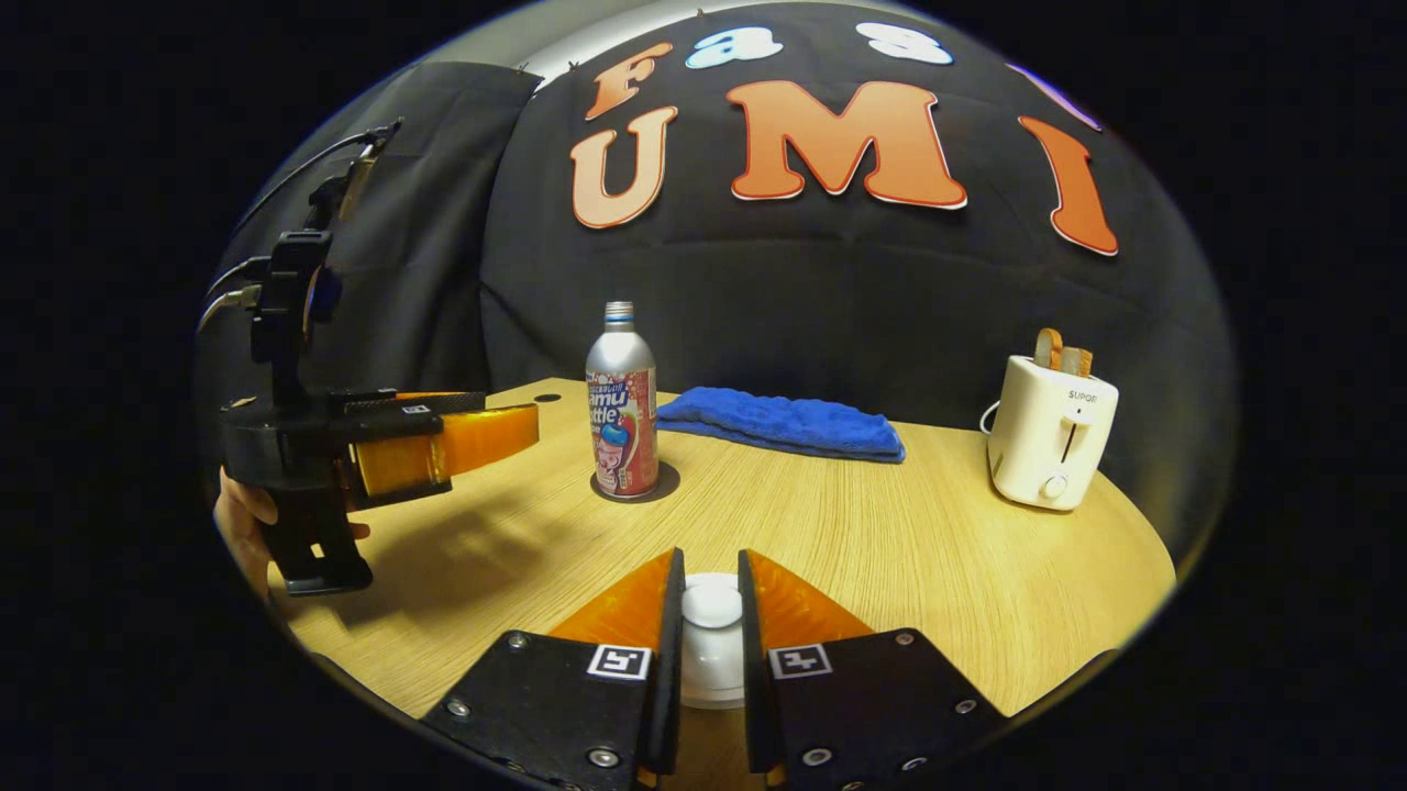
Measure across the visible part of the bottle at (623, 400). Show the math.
True size ~ 5.9 cm
Opposite edges: (588, 402), (654, 399)
Size in pixels = sqrt((654 - 588)**2 + (402 - 399)**2) = 66 px
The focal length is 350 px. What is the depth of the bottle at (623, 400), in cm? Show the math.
Depth = focal length * true size / size in pixels = 350 * 5.9 / 66 = 31.3 cm
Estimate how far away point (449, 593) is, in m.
0.169
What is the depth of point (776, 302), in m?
0.533
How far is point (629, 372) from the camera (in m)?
0.287
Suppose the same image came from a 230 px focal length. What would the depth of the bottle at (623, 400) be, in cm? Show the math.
Depth = focal length * true size / size in pixels = 230 * 5.9 / 66 = 20.6 cm
